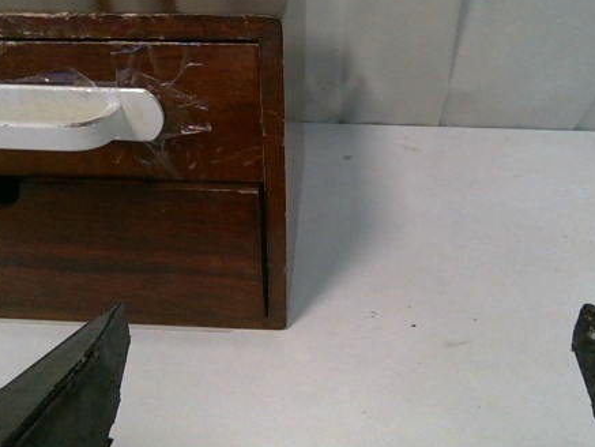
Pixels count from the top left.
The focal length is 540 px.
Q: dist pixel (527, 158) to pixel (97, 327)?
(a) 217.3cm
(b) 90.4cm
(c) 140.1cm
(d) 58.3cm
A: (d)
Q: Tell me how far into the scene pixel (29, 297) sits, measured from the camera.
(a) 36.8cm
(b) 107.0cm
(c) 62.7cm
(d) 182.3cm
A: (a)
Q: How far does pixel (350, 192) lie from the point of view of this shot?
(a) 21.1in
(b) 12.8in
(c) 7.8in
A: (a)
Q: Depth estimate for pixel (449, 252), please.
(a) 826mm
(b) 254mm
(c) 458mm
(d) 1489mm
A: (c)
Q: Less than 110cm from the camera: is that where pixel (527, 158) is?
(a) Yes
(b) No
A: (a)
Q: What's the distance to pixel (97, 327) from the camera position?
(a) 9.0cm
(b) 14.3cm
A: (a)
